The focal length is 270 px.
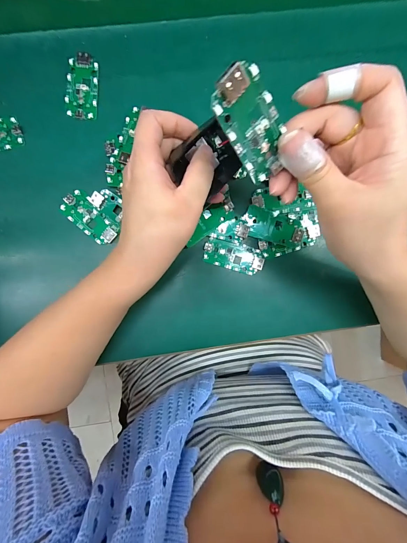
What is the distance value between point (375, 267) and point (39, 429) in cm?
27.1

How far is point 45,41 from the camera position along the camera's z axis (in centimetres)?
26.9

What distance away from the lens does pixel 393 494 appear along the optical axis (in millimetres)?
162

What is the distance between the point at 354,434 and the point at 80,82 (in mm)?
396

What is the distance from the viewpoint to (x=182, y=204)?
18.5cm

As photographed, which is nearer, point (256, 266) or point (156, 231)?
point (156, 231)

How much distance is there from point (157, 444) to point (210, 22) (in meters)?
0.401

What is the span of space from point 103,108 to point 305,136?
227mm

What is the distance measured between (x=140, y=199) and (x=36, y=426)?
190 millimetres

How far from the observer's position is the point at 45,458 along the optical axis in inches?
7.43

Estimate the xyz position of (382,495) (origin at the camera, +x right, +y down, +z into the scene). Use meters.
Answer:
(0.109, 0.136, 0.163)

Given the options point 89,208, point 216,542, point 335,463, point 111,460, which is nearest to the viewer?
point 216,542

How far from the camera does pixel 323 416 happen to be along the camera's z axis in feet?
0.682

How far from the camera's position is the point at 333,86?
0.141 metres

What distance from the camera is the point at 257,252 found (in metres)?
0.286

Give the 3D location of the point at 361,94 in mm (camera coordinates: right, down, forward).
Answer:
(84, -94, 142)

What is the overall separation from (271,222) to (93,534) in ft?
0.906

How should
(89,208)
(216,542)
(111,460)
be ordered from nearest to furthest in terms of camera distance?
(216,542) → (111,460) → (89,208)

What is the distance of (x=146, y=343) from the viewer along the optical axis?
28.8 centimetres

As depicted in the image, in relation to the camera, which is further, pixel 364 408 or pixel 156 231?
pixel 364 408

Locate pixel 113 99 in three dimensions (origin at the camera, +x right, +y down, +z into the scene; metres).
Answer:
(-0.094, -0.180, 0.280)

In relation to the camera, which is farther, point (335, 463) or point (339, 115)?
point (335, 463)

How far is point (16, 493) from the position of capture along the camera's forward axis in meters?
0.164
